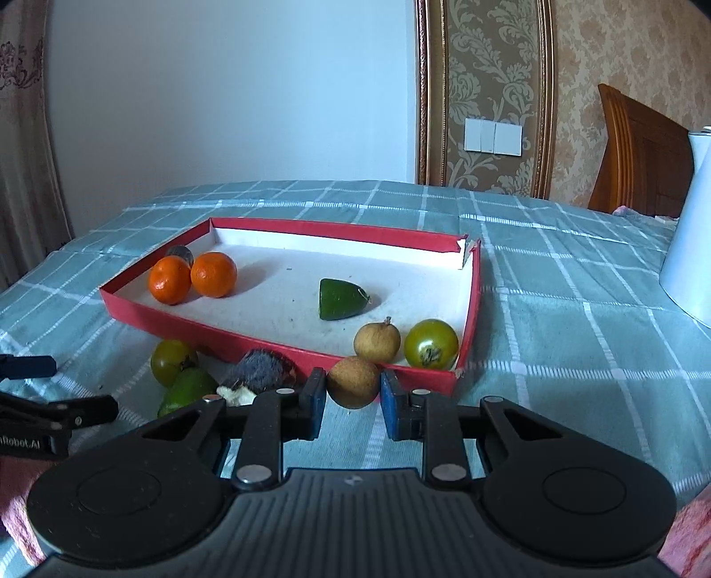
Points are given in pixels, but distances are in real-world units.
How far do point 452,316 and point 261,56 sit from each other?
86.3 centimetres

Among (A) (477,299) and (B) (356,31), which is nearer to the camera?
(A) (477,299)

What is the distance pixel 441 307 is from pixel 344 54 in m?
0.793

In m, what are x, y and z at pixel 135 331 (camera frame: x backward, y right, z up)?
(-0.248, -0.191, -0.031)

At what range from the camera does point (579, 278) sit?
0.306 meters

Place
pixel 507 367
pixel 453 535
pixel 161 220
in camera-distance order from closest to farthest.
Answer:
pixel 453 535
pixel 507 367
pixel 161 220

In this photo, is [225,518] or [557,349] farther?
[557,349]

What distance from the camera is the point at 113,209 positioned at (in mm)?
893

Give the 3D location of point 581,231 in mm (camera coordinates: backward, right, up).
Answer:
(-427, 363, 103)

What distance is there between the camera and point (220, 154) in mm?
843

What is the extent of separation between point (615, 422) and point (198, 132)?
105.2cm

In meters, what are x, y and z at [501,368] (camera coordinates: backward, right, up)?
(-0.206, 0.101, -0.049)

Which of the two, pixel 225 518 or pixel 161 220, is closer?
pixel 225 518

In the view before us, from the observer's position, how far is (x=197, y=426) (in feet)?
0.231

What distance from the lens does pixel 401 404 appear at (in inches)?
3.87

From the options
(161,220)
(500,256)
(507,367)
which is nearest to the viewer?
(507,367)

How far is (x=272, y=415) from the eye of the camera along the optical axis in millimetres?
78

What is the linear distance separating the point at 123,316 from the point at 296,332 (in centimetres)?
16.5

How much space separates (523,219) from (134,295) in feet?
1.732

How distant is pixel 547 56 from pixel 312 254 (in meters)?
0.885

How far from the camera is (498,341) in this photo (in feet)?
0.757

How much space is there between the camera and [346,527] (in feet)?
0.141

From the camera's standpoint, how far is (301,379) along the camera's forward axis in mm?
188
